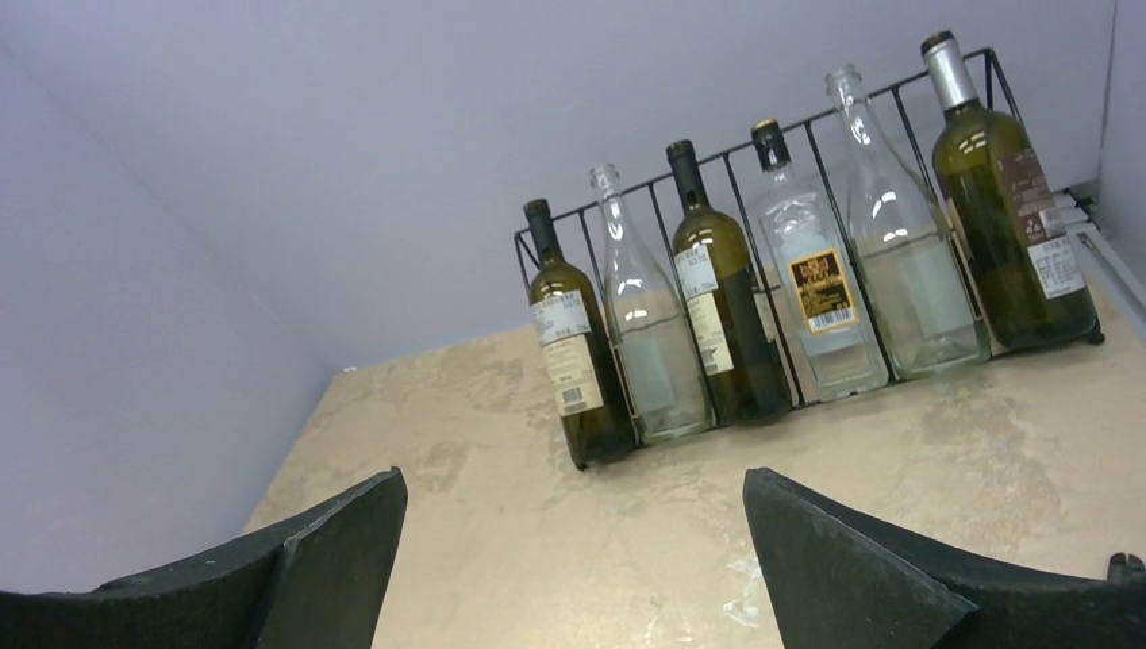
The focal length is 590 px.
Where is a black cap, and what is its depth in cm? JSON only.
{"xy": [769, 142], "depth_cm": 57.6}
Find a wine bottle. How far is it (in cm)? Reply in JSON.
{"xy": [562, 300], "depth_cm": 62.0}
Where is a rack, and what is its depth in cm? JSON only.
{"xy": [818, 118], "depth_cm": 57.7}
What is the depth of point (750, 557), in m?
0.516
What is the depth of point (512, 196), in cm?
80.1
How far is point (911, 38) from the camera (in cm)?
59.2
